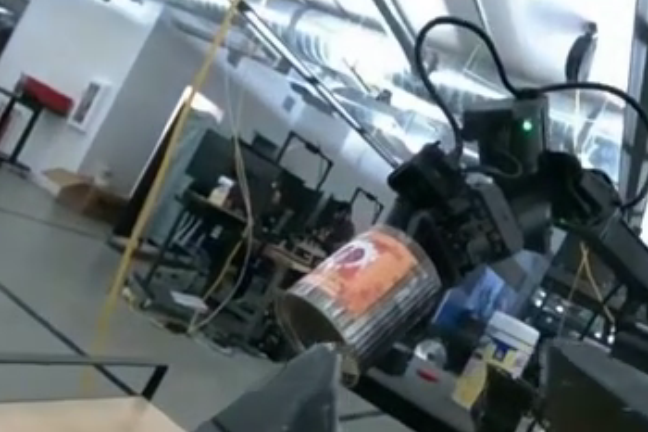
Before I go further, how long is the jar (centimetres)?
Answer:
10.0 centimetres
Give your best guess for how wide the jar is. Use centimetres.
Answer:
7.1 centimetres
Work out how far the jar is from the camera's viewpoint. Use centimetres.
Answer:
38.1 centimetres
